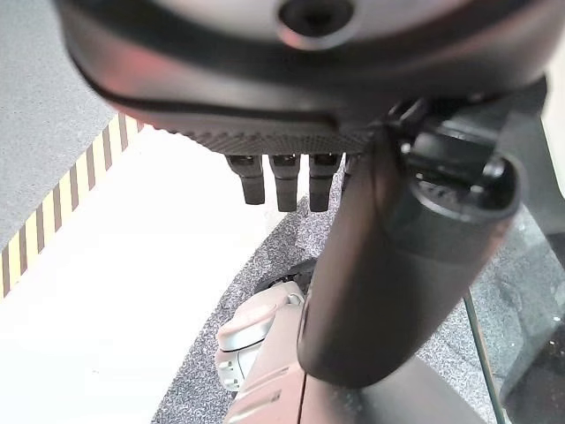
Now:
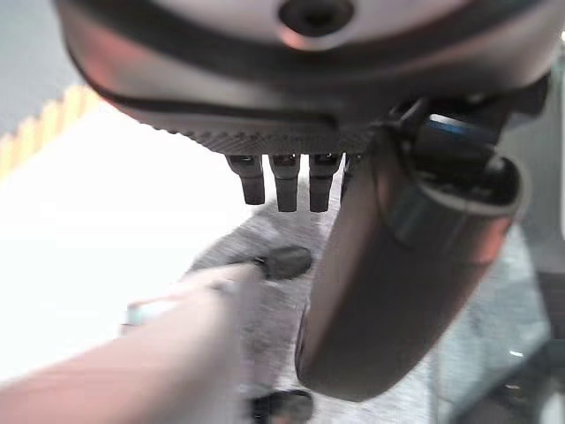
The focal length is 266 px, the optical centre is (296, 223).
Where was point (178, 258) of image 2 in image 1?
[224, 291]
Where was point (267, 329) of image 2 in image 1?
hidden
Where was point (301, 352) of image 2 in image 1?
on the gripper
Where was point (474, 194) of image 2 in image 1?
on the gripper
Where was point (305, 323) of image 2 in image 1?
on the gripper
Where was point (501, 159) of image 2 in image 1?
on the gripper
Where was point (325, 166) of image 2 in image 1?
on the gripper
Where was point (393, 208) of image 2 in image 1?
on the gripper
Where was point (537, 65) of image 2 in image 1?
on the gripper
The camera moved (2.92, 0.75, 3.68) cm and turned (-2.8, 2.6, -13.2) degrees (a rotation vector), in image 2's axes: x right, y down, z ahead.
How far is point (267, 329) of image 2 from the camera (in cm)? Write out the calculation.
In image 1: hidden, so can't triangulate
Estimated depth ≈ 55.5 cm
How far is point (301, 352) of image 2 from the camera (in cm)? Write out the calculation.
In image 1: it moves with the camera, so can't triangulate
Estimated depth ≈ 10.4 cm
